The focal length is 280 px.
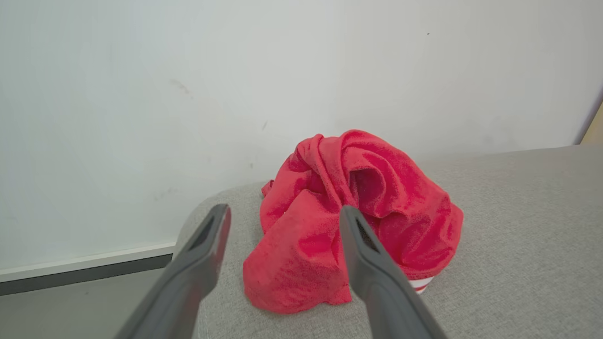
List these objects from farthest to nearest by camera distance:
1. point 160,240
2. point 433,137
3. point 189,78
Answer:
point 433,137 → point 160,240 → point 189,78

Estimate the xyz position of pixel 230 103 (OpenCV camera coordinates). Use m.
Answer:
(-0.141, -0.129, 0.557)

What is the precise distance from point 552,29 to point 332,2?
25.47 inches

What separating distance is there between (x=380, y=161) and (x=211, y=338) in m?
0.189

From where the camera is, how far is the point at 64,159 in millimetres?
486

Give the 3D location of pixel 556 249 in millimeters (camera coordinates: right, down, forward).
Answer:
(241, 75, 257)

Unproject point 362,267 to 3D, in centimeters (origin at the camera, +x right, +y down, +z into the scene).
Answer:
(1.8, 2.8, 7.9)

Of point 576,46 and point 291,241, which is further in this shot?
point 576,46

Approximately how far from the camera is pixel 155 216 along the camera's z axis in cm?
59.7

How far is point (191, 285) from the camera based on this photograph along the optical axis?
7.2cm

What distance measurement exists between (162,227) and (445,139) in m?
0.781

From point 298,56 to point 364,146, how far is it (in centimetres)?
39.6

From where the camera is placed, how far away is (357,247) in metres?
0.084

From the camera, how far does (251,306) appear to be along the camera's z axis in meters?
0.212

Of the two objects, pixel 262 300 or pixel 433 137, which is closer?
pixel 262 300

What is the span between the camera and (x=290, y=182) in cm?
25.7

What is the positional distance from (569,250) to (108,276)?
2.665ft

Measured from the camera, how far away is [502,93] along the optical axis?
80.3 cm

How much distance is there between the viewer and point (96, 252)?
580 millimetres

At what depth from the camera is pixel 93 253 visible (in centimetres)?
57.8

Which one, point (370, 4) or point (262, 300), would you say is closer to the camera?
point (262, 300)

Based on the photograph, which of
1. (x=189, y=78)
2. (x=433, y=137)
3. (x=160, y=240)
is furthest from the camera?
(x=433, y=137)

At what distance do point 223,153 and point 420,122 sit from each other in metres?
0.508
